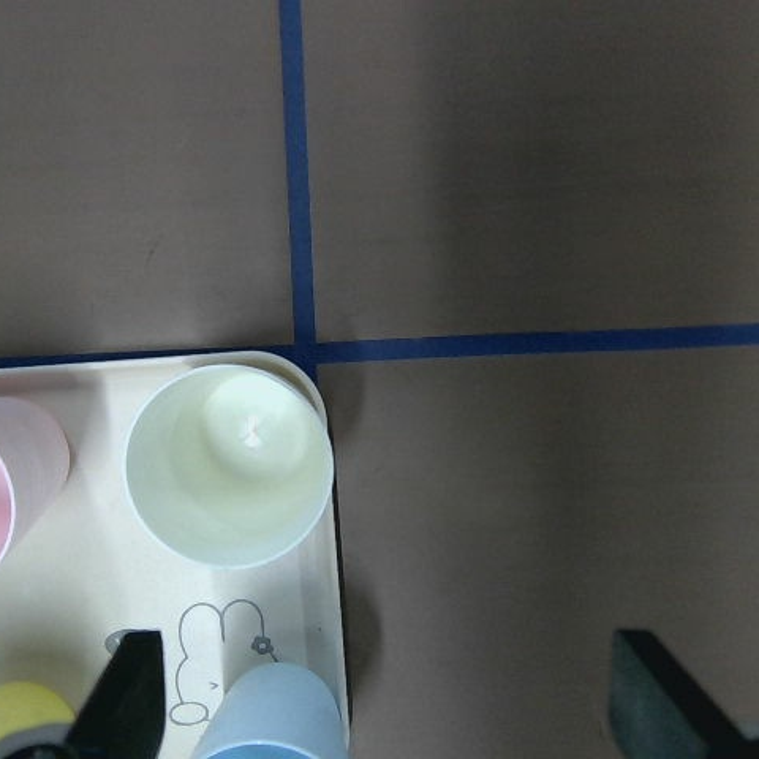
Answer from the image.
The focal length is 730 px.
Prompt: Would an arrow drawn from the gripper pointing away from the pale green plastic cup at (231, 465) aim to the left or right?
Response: Right.

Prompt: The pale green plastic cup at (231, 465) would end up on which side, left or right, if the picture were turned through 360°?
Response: Left.

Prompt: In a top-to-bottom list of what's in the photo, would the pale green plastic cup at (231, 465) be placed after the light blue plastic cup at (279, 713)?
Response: No.

